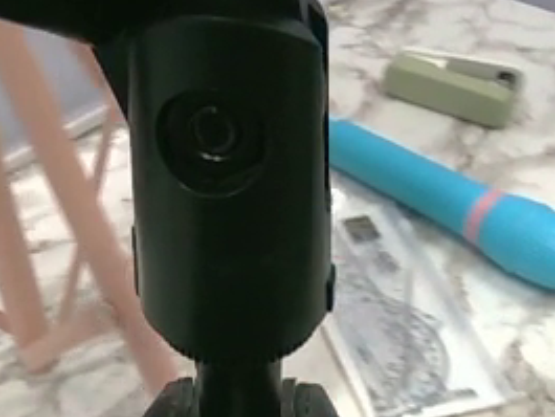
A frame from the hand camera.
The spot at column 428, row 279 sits 50 cm from the camera.
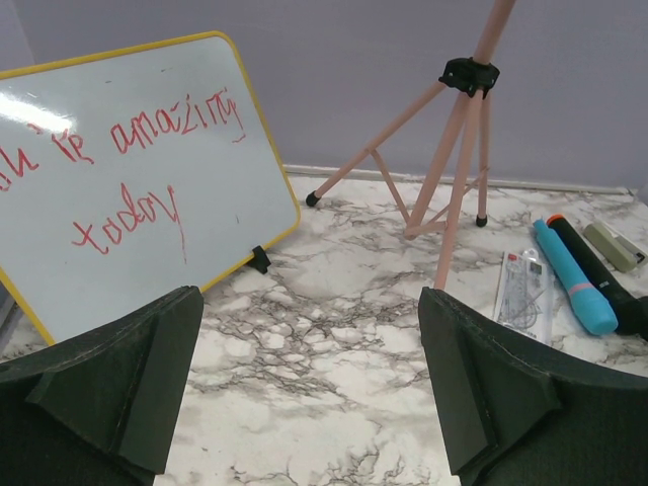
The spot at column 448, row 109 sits 72 cm from the camera.
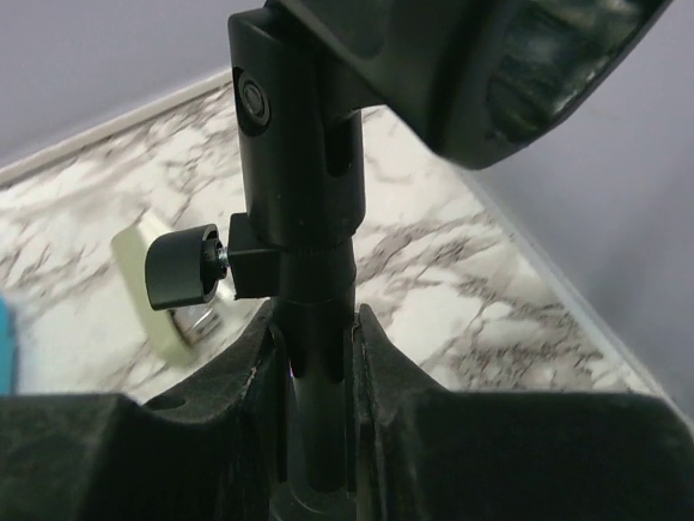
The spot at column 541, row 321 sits 26 cm from the camera.
